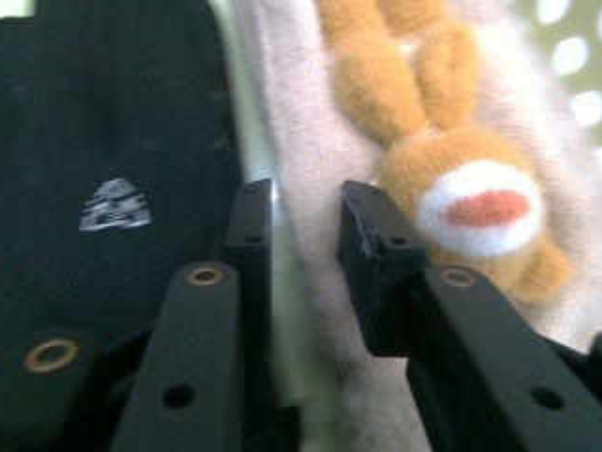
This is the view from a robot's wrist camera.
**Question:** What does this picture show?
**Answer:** A black gripper is held open above a dark cloth item with a pale printed logo and a light fuzzy cloth with an orange plush animal on it.

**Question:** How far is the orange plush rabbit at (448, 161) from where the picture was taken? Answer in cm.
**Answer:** 9.1

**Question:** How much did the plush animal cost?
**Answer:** Can't tell from the photo.

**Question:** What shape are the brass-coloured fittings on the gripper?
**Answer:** They are round rings.

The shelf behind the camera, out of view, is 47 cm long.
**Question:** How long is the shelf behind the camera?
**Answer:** The shelf is 47 cm long.

